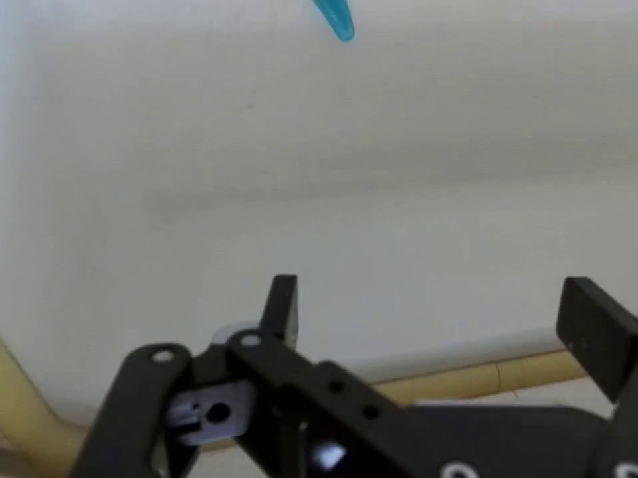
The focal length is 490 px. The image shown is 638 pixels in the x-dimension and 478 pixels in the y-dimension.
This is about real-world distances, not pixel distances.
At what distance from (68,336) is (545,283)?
0.46 m

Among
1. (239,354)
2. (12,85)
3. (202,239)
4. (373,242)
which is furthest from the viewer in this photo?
(373,242)

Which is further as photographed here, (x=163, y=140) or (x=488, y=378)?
(x=488, y=378)

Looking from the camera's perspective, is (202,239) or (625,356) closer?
(625,356)

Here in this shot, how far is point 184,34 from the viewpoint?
1.082 ft

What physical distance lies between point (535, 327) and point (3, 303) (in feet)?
1.39

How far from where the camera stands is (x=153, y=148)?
38.3 centimetres

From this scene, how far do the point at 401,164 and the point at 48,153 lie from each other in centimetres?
27.6

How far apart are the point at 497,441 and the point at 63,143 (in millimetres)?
353

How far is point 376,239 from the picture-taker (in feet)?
1.61

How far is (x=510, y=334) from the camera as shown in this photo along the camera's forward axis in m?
0.45

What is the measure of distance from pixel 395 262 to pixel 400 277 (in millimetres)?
17

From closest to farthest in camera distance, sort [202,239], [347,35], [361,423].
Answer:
[361,423]
[347,35]
[202,239]

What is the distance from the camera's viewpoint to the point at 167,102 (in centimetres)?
36.0

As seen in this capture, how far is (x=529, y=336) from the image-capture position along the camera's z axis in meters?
0.46

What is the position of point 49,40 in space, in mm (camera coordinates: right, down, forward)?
(-170, -126, 315)

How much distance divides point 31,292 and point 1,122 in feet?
0.31

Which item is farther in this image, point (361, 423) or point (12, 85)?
point (12, 85)

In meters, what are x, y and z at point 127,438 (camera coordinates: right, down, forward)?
(-0.033, 0.035, 0.085)

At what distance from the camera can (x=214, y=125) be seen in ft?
1.25

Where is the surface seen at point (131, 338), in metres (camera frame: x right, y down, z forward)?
(-0.143, 0.076, 0.376)

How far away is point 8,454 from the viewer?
30.7cm

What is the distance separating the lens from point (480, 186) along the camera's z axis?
0.47 metres
